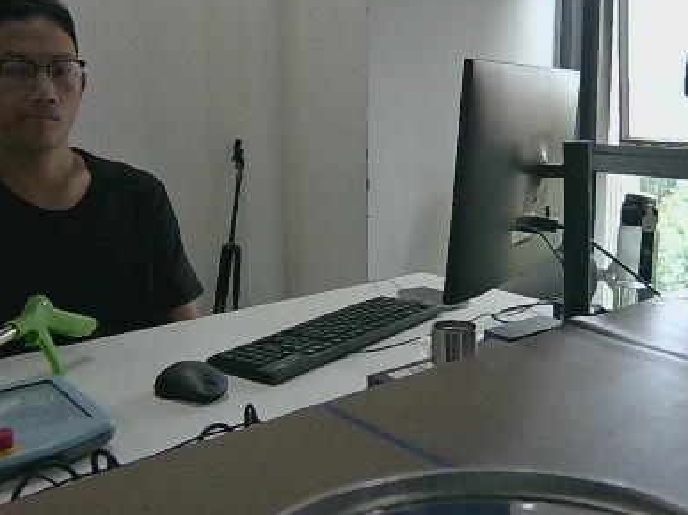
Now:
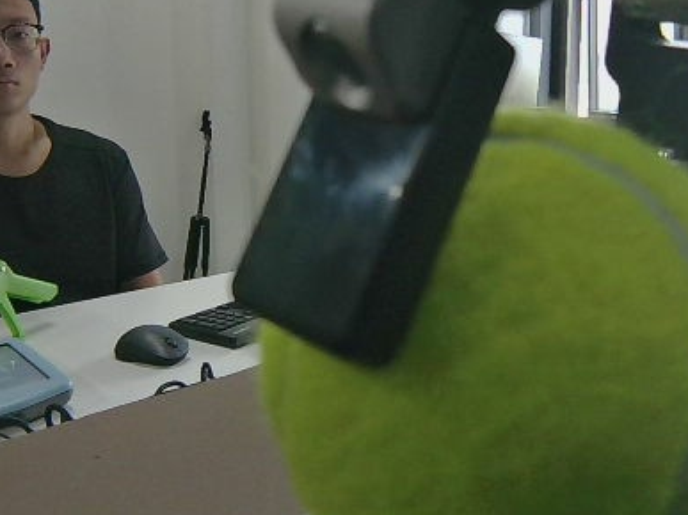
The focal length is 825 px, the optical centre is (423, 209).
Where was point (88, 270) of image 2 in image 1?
[126, 302]
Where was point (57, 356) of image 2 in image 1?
[98, 393]
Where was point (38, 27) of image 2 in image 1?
[80, 62]
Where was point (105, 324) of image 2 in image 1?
[144, 358]
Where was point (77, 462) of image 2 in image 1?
[127, 513]
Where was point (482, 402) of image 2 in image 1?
moved
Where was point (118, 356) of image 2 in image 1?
[157, 393]
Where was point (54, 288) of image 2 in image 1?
[93, 322]
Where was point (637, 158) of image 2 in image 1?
moved
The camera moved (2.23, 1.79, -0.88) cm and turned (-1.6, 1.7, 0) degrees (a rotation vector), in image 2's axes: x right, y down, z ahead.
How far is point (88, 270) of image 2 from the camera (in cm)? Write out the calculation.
In image 1: (126, 302)
Lens distortion: small
Without the rotation = (126, 302) rotated by (1.6, -1.7, 0) degrees = (99, 280)
Disparity in x = 99 - 88 = 11 px
Pixels from centre = 99 - 423 = -324 px
Depth = (focal length · move right - pixels from centre · move ahead) / disparity = (825 · 2.23 - (-324) · (-0.88)) / 11 = (1839.75 - 285.12) / 11 = 1554.63 / 11 = 141.3 cm
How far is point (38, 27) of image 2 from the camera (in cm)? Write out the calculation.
In image 1: (80, 62)
Lens distortion: small
Without the rotation = (80, 62) rotated by (1.6, -1.7, 0) degrees = (49, 36)
Disparity in x = 49 - 38 = 11 px
Pixels from centre = 49 - 423 = -374 px
Depth = (focal length · move right - pixels from centre · move ahead) / disparity = (825 · 2.23 - (-374) · (-0.88)) / 11 = (1839.75 - 329.12) / 11 = 1510.63 / 11 = 137.3 cm
